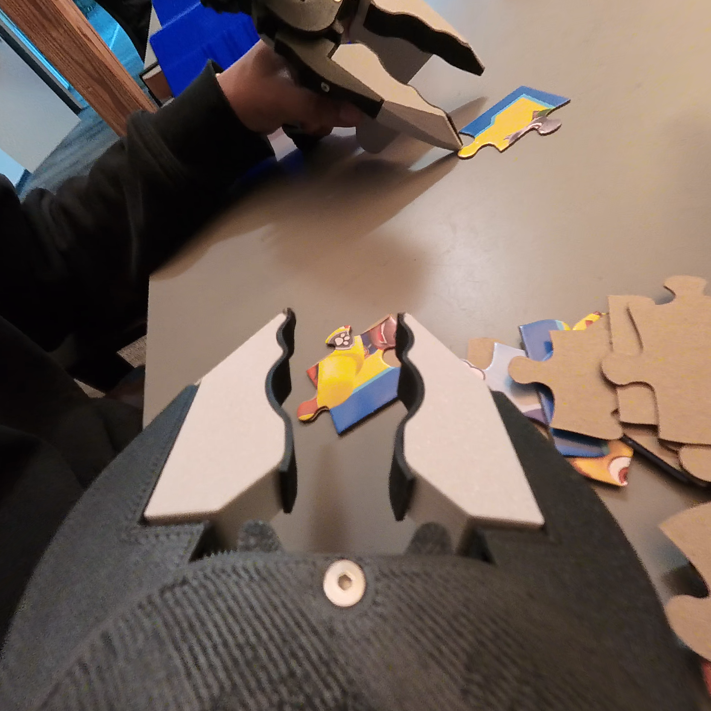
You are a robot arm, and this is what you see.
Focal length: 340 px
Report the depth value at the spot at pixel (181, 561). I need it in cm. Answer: 5.6 centimetres.
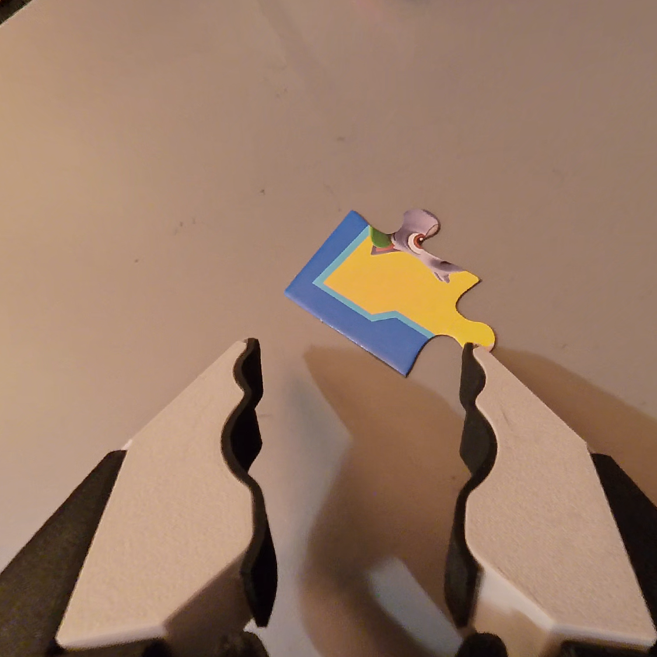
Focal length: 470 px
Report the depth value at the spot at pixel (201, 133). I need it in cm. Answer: 22.6 centimetres.
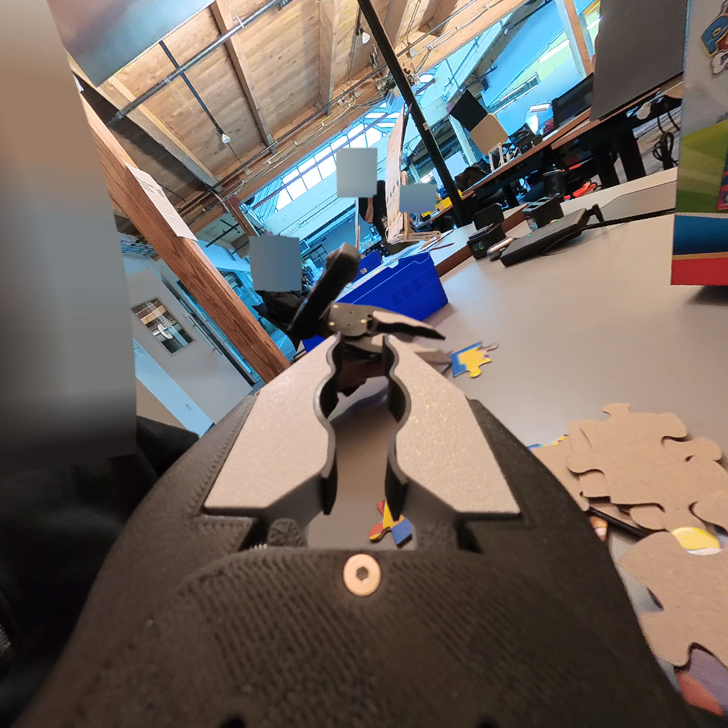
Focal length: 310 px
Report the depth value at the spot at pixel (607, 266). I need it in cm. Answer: 35.5 centimetres.
